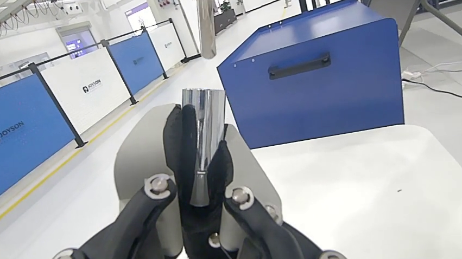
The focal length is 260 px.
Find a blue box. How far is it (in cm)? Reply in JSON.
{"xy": [310, 80], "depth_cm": 62.1}
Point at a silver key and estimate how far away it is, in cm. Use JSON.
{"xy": [204, 20], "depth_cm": 12.6}
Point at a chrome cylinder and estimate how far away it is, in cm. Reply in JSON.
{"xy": [202, 133], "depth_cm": 10.9}
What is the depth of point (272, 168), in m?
0.580
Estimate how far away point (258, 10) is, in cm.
786.0
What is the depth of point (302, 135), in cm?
69.4
